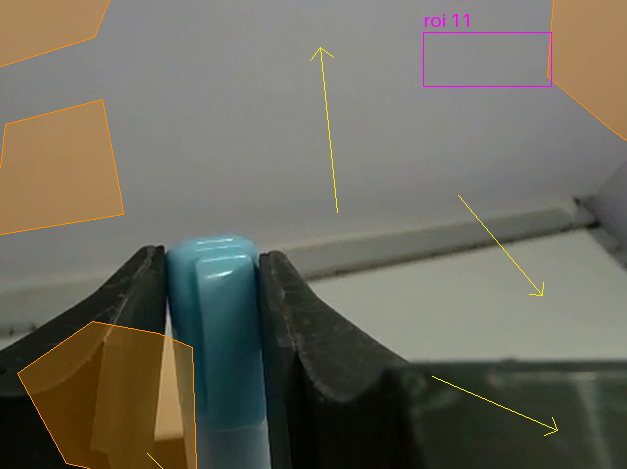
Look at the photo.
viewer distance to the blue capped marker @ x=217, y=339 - 13 centimeters.
